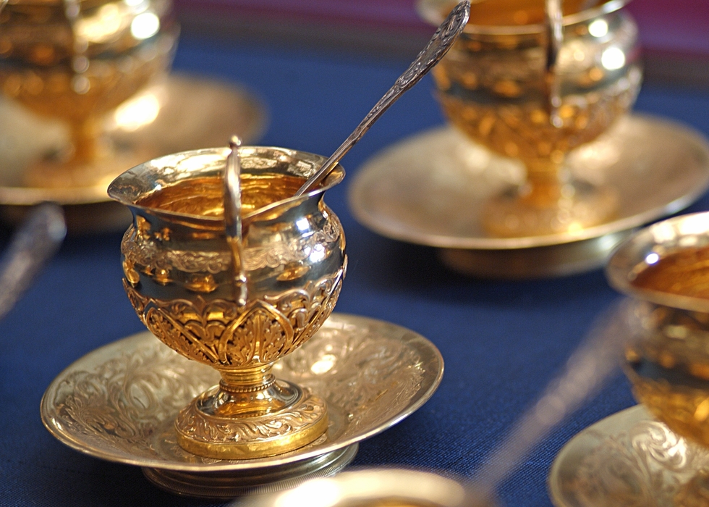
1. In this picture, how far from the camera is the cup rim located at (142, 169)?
It's 0.583m away.
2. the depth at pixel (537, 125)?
It's roughly 0.729m from the lens.
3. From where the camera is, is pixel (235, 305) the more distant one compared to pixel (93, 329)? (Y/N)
N
